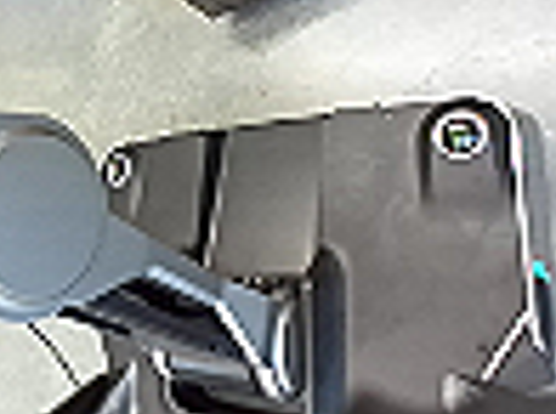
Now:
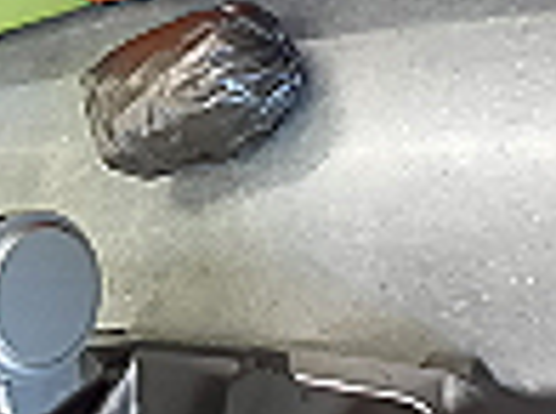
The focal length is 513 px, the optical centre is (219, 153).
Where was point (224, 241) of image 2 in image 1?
[281, 68]
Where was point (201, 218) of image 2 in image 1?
[259, 52]
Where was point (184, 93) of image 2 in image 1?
out of view
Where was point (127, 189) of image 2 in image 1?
[187, 38]
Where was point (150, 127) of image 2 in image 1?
out of view
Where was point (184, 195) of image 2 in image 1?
[241, 36]
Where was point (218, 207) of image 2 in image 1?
[275, 40]
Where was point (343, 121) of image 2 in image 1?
out of view
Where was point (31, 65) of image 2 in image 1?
out of view
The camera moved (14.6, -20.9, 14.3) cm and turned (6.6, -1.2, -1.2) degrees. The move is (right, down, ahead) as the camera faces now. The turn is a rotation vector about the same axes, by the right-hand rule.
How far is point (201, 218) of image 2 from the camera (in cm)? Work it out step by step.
Match in image 1: (259, 52)
Lens distortion: small
With the camera's turn undone = (259, 52) rotated by (-6.6, 1.2, 1.2) degrees = (271, 113)
Shift in y = 113 - 218 = -105 px
Pixels from centre = 113 - 153 = -40 px
Depth = (focal length * move down - pixels from centre * move ahead) / shift = (513 * (-20.9) - (-40) * 14.3) / (-105) = (-10721.7 - (-572)) / (-105) = -10149.7 / (-105) = 96.7 cm
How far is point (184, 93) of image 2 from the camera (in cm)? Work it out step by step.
Match in image 1: out of view, so can't triangulate
Depth: about 76.5 cm
